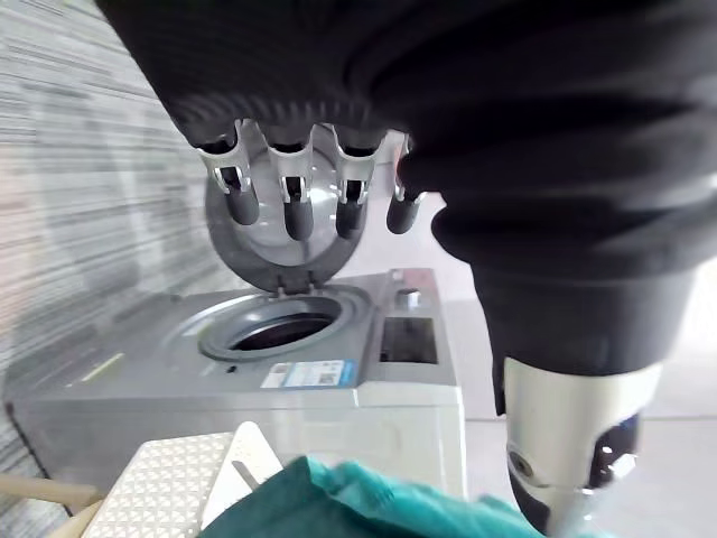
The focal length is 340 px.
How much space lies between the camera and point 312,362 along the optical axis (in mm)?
485

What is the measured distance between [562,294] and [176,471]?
440 millimetres

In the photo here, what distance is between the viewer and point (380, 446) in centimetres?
48.7

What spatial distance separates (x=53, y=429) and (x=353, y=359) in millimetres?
537

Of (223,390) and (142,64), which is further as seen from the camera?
(223,390)

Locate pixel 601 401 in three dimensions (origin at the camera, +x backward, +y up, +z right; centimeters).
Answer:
(-7.4, -2.6, 5.0)

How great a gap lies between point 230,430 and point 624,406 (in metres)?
0.549

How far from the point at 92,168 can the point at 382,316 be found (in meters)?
0.760

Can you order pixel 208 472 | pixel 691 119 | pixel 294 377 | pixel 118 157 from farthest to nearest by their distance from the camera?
pixel 118 157
pixel 294 377
pixel 208 472
pixel 691 119

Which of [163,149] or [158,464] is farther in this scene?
[163,149]

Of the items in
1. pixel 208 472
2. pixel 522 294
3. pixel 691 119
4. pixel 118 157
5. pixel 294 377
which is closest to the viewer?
pixel 691 119

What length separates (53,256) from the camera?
69.9cm

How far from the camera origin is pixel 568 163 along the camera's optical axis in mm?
53

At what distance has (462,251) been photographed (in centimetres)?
7.1

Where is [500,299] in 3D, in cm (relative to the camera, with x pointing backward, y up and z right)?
(-7.2, -0.4, 2.8)

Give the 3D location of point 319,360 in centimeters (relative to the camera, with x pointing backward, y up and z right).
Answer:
(-48.2, -11.1, -6.9)

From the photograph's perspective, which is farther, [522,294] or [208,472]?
[208,472]

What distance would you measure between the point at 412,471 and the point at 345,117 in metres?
0.520

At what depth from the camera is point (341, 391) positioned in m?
0.470

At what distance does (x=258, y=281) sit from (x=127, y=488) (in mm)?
568

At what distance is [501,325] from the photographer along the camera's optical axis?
7.4 centimetres

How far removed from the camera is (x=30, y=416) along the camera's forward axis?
0.571m

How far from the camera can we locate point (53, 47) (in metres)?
0.724
